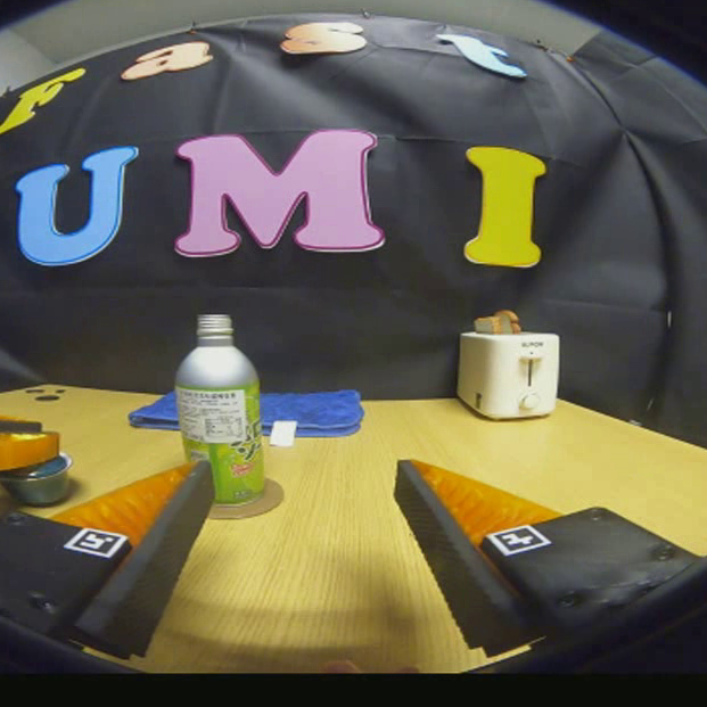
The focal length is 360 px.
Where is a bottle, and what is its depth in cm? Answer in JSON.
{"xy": [216, 380], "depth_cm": 25.7}
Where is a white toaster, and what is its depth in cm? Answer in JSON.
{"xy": [510, 361], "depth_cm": 47.1}
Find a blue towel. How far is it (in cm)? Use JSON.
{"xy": [323, 412], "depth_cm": 53.4}
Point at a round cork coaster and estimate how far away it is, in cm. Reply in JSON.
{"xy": [222, 511], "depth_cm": 27.3}
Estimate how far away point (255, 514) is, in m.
0.273
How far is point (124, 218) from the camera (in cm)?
60.3
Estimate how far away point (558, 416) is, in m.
0.481
